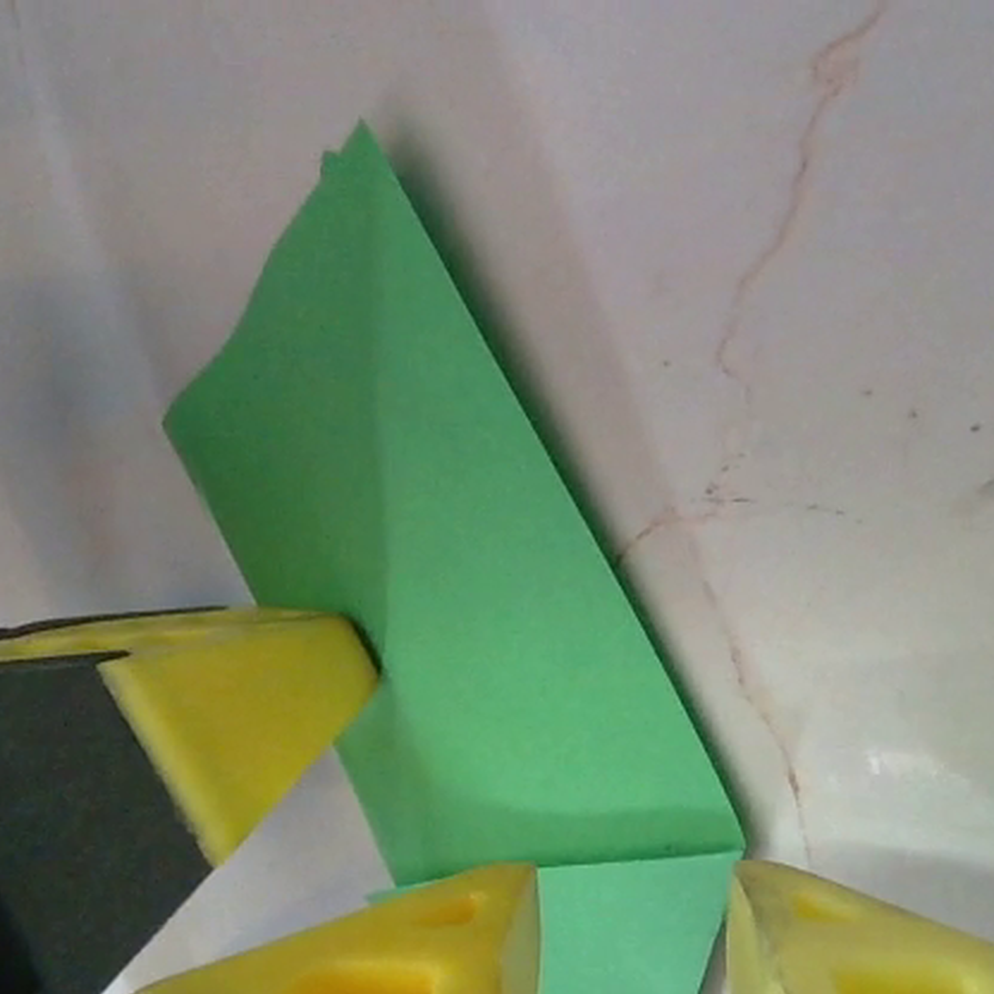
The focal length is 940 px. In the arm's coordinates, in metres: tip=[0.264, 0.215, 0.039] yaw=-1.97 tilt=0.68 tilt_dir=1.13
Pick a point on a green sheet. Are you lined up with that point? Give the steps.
Green sheet: at (357, 443)
Spot straight below the gripper: (779, 775)
Offset right in the image: about -0.074 m
Offset up in the image: about 0.029 m
Image right, in the arm's axes = (cos(yaw), sin(yaw)) = (cos(-1.97), sin(-1.97)) = (-0.389, -0.921)
Image up, in the arm's axes = (-sin(yaw), cos(yaw)) = (0.921, -0.389)
Move = offset right * image right + offset up * image up = -0.074 * (-0.389, -0.921) + 0.029 * (0.921, -0.389) = (0.055, 0.057) m
Goal = tip + move = (0.264, 0.215) + (0.055, 0.057) = (0.319, 0.272) m
Length of the move = sqrt(0.055^2 + 0.057^2) = 0.079 m
Lined up (within 0.02 m)? 0.079 >= 0.02, so no
